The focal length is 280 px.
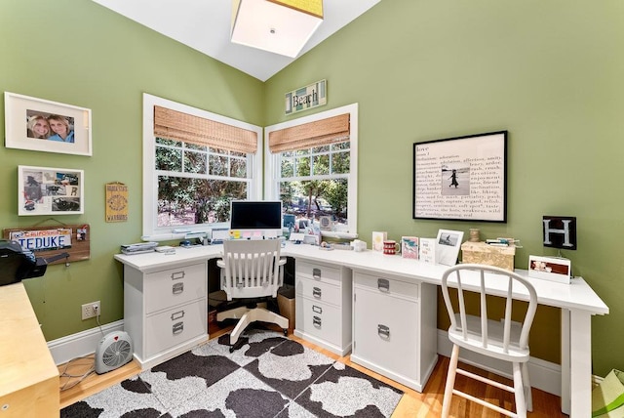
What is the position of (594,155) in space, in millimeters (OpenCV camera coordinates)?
(1693, -319, 1679)

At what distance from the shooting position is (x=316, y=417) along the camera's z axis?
1.57 meters

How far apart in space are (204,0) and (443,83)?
2.01 metres

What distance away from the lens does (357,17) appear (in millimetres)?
2660

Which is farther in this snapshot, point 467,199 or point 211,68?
point 211,68

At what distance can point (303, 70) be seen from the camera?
3.08 metres

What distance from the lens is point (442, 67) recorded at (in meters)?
2.20

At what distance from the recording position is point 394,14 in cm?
243

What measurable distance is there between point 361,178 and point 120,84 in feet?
7.25

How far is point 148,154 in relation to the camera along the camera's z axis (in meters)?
2.51

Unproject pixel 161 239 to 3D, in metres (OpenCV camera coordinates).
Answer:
(-1.39, 0.28, 2.58)

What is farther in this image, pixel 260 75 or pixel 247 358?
pixel 260 75

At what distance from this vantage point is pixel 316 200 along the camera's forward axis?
3.16m

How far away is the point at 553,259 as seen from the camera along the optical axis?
1.63m

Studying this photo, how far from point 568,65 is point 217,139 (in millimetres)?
2913

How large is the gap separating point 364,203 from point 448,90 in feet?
3.74

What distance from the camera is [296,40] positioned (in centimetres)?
218

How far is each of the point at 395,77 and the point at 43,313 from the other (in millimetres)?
3283

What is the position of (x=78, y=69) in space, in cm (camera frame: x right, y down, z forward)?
(-177, -105, 212)

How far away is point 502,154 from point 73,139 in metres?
3.11

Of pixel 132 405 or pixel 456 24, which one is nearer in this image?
pixel 132 405

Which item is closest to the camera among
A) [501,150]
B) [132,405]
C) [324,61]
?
[132,405]

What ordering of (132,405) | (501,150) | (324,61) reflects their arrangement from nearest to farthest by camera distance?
(132,405) < (501,150) < (324,61)
